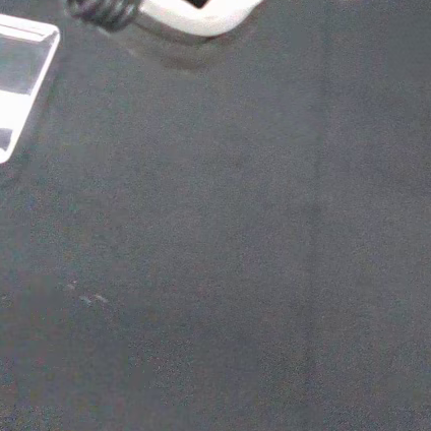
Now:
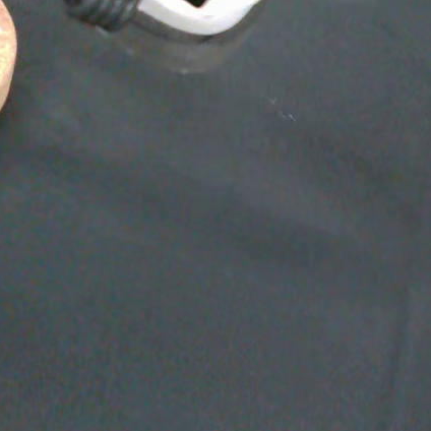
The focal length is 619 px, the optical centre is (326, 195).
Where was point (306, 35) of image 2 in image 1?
[121, 190]
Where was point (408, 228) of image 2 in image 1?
[293, 400]
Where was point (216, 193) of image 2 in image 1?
out of view
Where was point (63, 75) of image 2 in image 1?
out of view
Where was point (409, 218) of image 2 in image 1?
[294, 385]
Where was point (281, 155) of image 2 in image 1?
[85, 361]
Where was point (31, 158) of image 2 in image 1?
out of view
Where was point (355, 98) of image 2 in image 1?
[198, 246]
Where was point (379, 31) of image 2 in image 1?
[228, 151]
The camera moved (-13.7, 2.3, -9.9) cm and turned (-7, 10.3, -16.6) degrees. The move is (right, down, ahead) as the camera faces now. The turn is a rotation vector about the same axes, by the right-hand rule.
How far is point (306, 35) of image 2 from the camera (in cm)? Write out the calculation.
Same point in image 1: (121, 190)
Lens distortion: small
Without the rotation = (121, 190) rotated by (7, -10.3, 16.6) degrees = (8, 30)
Shift in x = 8 − 306 = -298 px
Pixels from centre = 8 − 326 = -318 px
Depth = (focal length × move right − pixels from centre × move ahead) ÷ shift = (619 × (-13.7) − (-318) × (-9.9)) ÷ (-298) = (-8480.3 − 3148.2) ÷ (-298) = -11628.5 ÷ (-298) = 39.0 cm
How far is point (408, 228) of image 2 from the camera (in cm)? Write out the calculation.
Same point in image 1: (293, 400)
Lens distortion: small
Without the rotation = (293, 400) rotated by (7, -10.3, 16.6) degrees = (136, 291)
Shift in x = 136 − 408 = -272 px
Pixels from centre = 136 − 326 = -190 px
Depth = (focal length × move right − pixels from centre × move ahead) ÷ shift = (619 × (-13.7) − (-190) × (-9.9)) ÷ (-272) = (-8480.3 − 1881) ÷ (-272) = -10361.3 ÷ (-272) = 38.1 cm
